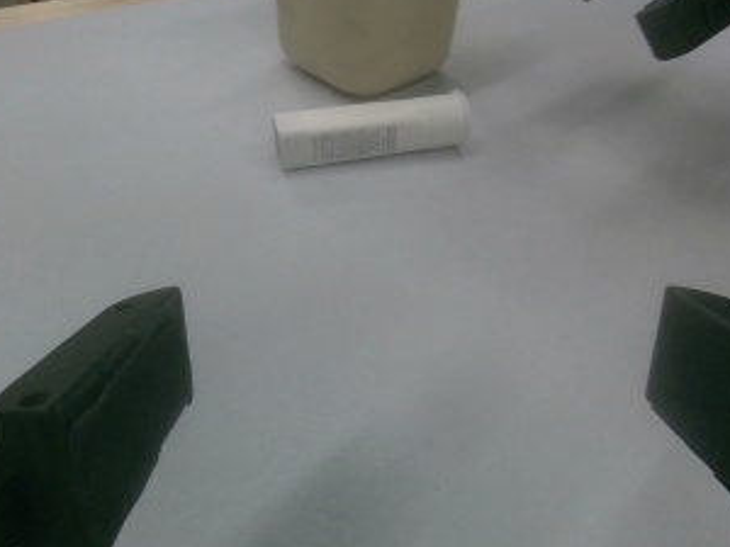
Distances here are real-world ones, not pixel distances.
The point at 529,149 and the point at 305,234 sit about 12.6 cm from each other.
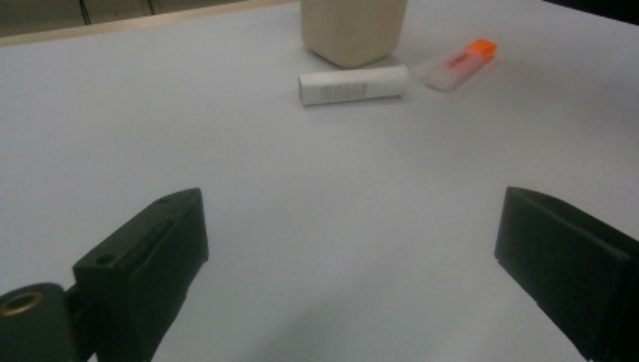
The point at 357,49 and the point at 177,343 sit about 26.2 cm from each other.
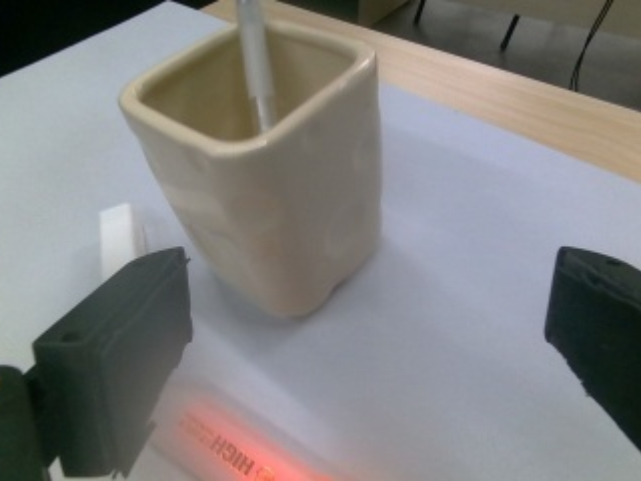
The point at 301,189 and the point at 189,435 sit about 10.8 cm from each other.
